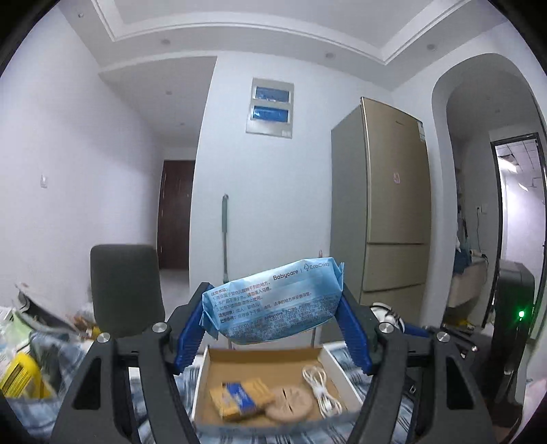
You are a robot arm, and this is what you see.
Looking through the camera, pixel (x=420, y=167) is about 1002mm away.
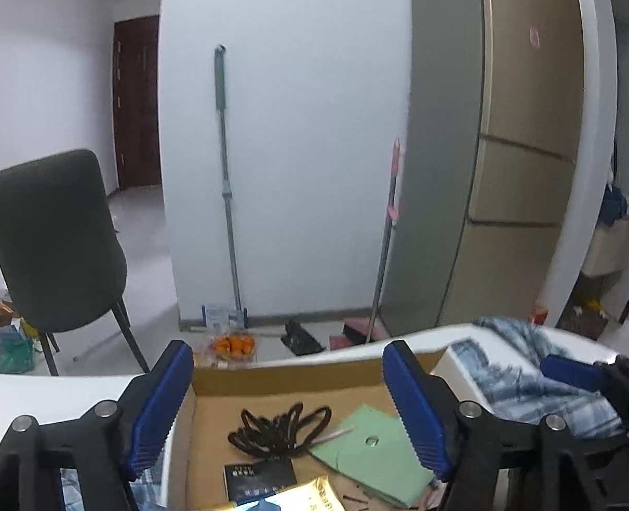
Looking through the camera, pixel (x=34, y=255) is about 601mm away.
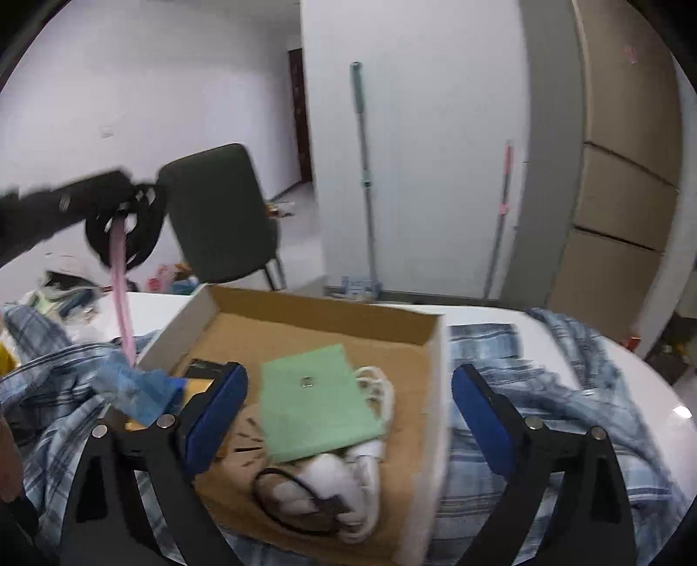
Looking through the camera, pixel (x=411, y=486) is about 134mm away.
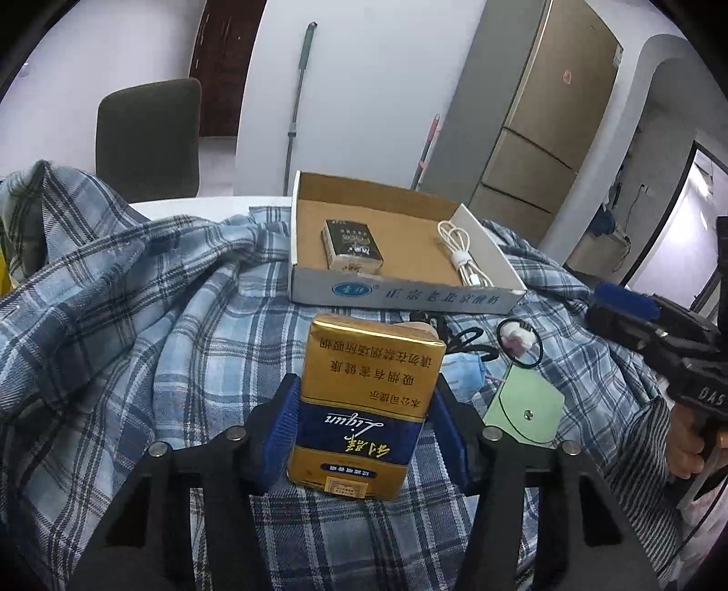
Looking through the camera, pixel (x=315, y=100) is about 969mm away.
